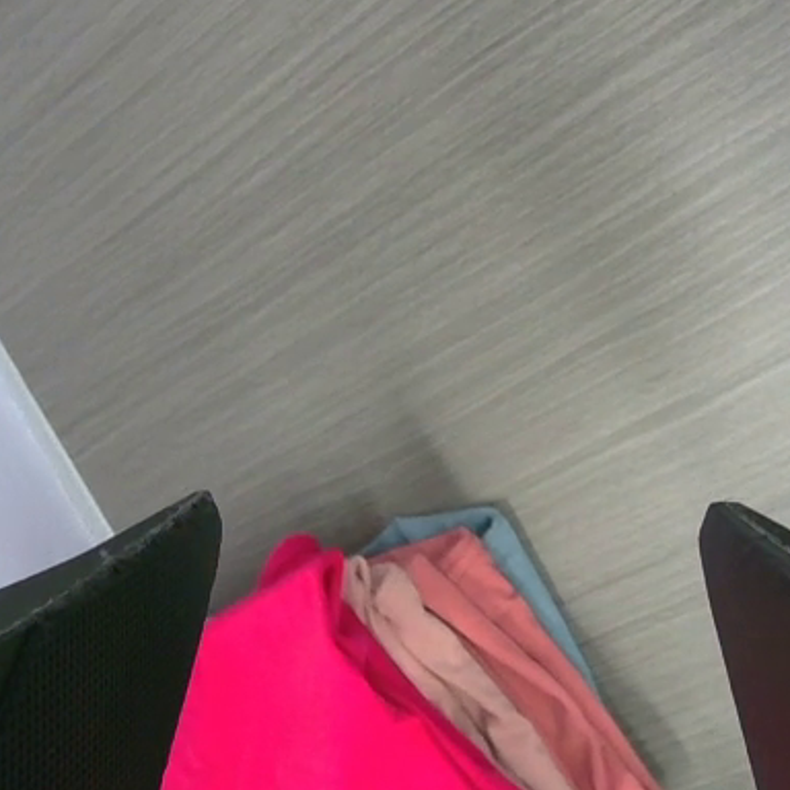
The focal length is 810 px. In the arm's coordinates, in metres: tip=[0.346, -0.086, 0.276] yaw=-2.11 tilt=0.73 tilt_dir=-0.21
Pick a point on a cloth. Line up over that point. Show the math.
Cloth: at (315, 778)
Where the gripper would land: (618, 349)
Gap right in the picture ≈ -0.117 m
Gap up in the picture ≈ -0.184 m
Picture right, in the arm's axes = (cos(yaw), sin(yaw)) = (cos(-2.11), sin(-2.11)) = (-0.513, -0.858)
Picture up, in the arm's axes = (-sin(yaw), cos(yaw)) = (0.858, -0.513)
Move = gap right × picture right + gap up × picture up = -0.117 × (-0.513, -0.858) + (-0.184) × (0.858, -0.513) = (-0.098, 0.195) m
Target = tip + move = (0.346, -0.086) + (-0.098, 0.195) = (0.248, 0.109) m
Length of the move = √((-0.098)² + 0.195²) = 0.218 m
Lined up before moving (within 0.02 m)? 0.218 ≥ 0.02, so no
